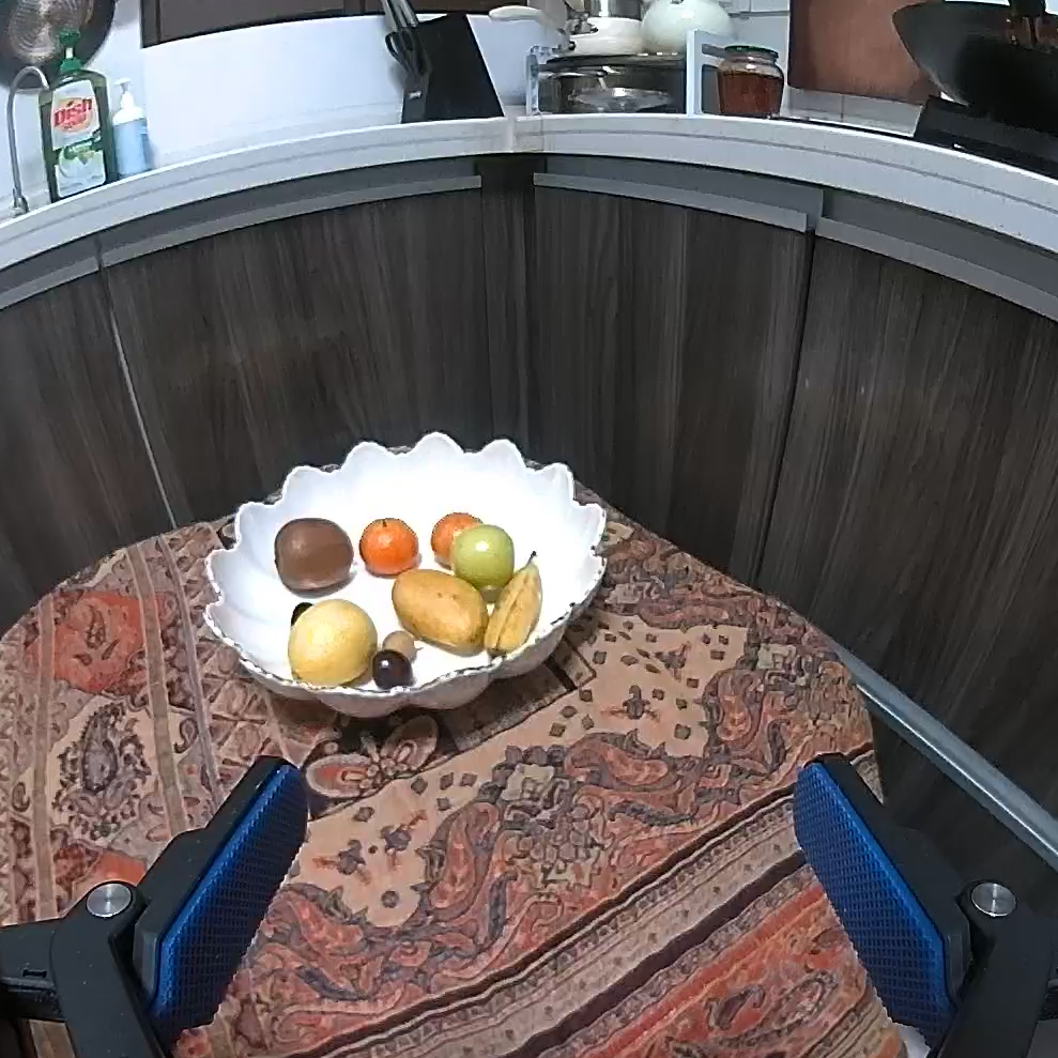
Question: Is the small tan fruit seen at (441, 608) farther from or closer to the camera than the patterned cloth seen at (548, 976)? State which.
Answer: farther

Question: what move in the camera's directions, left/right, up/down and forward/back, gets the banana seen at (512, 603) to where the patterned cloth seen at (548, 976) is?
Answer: 0.023 m right, 0.174 m down, 0.160 m back

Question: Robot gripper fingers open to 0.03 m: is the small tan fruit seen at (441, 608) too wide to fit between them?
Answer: yes

